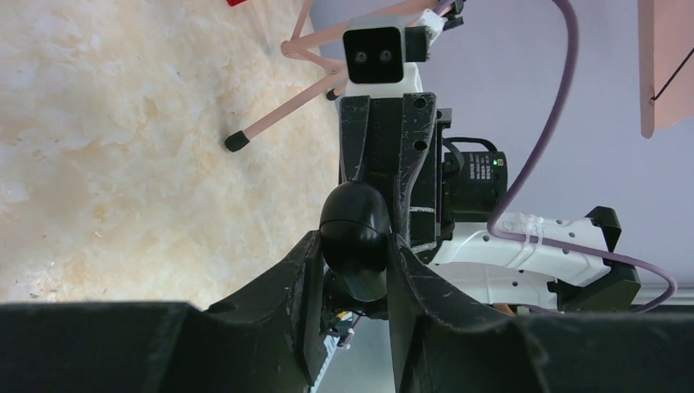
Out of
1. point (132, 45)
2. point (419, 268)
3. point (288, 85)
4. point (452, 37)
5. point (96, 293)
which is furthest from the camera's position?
point (452, 37)

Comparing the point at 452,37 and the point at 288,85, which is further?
the point at 452,37

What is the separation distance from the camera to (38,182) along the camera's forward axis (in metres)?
0.250

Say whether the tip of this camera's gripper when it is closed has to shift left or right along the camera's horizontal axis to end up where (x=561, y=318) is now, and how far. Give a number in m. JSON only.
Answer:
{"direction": "right", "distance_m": 0.020}

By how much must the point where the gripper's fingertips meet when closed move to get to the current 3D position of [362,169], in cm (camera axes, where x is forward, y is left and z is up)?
(6.7, -0.6, 3.6)

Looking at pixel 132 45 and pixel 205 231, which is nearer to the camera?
pixel 132 45

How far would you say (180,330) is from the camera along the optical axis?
3.2 cm

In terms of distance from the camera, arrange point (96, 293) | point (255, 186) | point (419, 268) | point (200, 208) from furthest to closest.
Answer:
point (255, 186), point (200, 208), point (96, 293), point (419, 268)

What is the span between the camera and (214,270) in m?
0.390

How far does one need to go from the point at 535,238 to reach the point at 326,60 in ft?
1.037

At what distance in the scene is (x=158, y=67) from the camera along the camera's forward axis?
1.158 ft

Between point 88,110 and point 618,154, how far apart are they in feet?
2.656

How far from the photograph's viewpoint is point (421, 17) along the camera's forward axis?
0.855 ft

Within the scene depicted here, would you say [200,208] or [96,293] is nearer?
[96,293]

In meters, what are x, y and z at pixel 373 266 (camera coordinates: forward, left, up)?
(0.137, -0.008, -0.027)

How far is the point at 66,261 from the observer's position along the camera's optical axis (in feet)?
0.855

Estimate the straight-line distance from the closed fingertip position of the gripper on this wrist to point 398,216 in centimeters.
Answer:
3.6

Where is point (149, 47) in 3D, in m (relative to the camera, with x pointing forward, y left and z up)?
(0.347, 0.201, 0.148)

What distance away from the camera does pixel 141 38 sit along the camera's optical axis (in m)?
0.340

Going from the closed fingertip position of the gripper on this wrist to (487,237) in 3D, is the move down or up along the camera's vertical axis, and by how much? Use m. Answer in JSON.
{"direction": "down", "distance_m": 0.024}

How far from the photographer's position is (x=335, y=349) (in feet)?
1.991

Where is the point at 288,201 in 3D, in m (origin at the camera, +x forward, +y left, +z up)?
(0.536, 0.097, -0.008)

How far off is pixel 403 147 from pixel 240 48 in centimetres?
36.0

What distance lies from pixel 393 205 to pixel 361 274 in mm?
58

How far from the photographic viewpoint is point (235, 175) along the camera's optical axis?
0.437 metres

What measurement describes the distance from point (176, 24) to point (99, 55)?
0.105 m

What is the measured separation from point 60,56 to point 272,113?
0.657 feet
